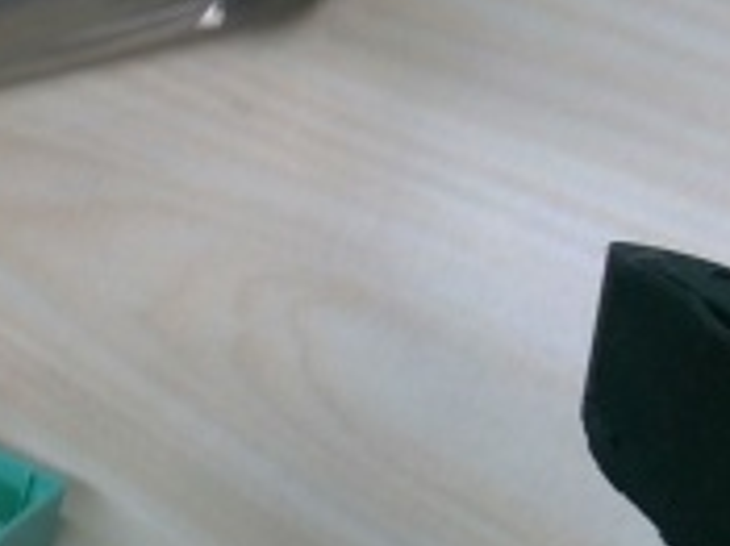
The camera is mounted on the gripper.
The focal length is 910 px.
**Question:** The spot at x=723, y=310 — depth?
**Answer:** 3.4 in from the camera.

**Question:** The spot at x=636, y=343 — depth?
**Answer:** 3.7 in from the camera.

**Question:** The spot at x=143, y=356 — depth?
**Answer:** 7.6 in from the camera.

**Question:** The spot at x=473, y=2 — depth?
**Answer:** 9.4 in from the camera.

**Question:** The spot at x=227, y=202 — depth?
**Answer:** 8.3 in from the camera.

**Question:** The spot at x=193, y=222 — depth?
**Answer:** 8.1 in from the camera.

